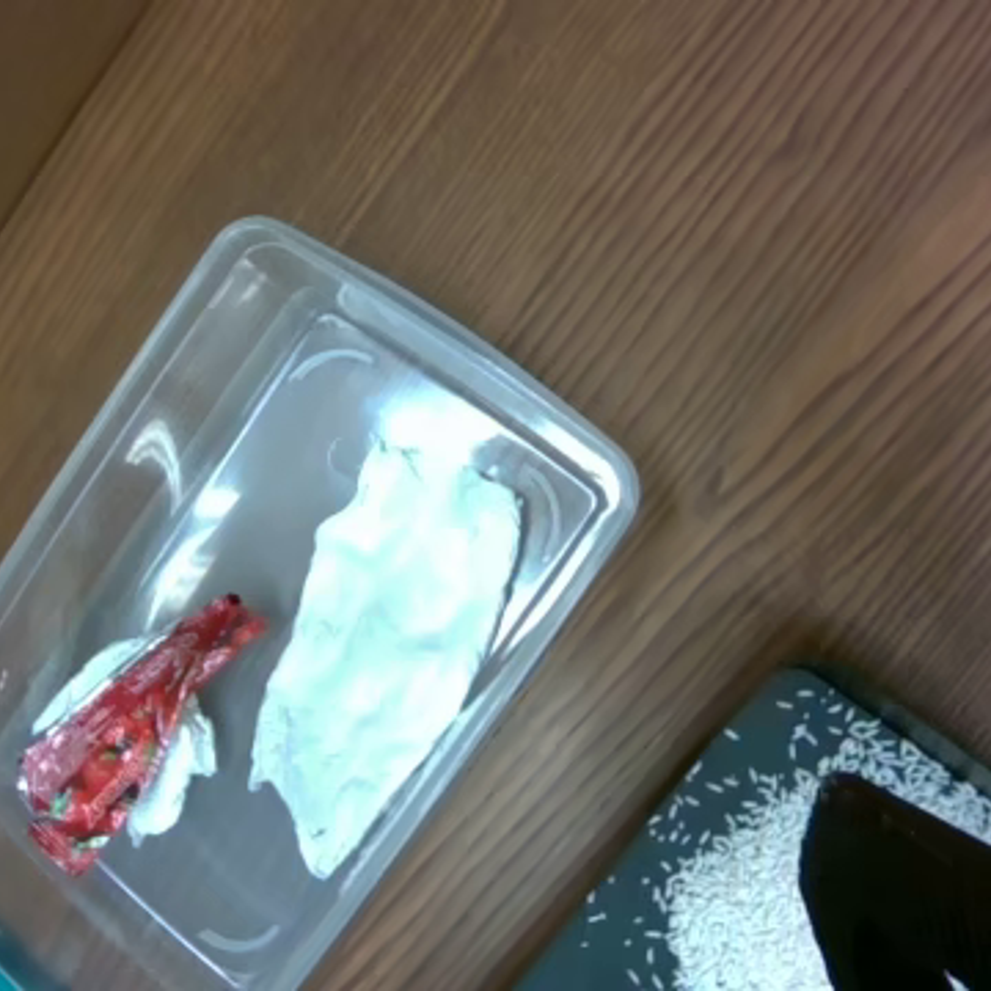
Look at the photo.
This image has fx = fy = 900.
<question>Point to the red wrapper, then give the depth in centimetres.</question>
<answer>(136, 728), 40 cm</answer>
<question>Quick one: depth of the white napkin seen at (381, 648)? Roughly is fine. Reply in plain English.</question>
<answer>Relative to the camera, the white napkin seen at (381, 648) sits at a depth of 40 cm.</answer>
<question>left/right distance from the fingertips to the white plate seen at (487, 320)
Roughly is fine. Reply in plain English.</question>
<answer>I can't find the white plate in this picture.</answer>
